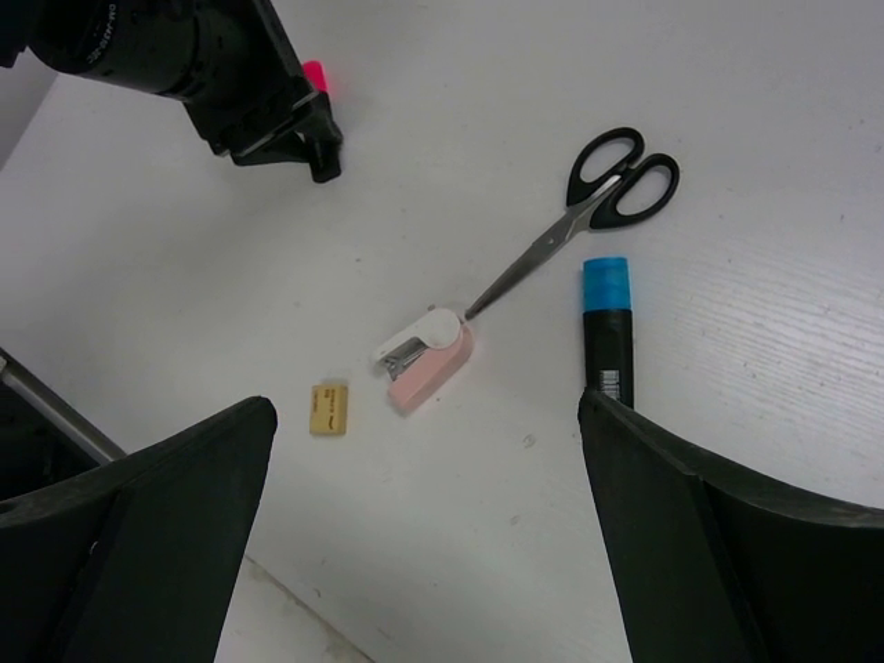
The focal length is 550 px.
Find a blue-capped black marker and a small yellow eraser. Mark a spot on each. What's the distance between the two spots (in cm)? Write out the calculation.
Blue-capped black marker: pixel (605, 303), depth ≈ 31.0 cm
Small yellow eraser: pixel (329, 397), depth ≈ 36.2 cm
Gap in the image plane ≈ 17.8 cm
Depth gap = 36.2 - 31.0 = 5.2 cm
Straight-line distance = √(gap in the image plane² + depth gap²) = √(17.8² + 5.2²) = 18.5 cm
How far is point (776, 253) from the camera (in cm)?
30.0
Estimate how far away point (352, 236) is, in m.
0.399
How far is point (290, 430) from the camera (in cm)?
37.8
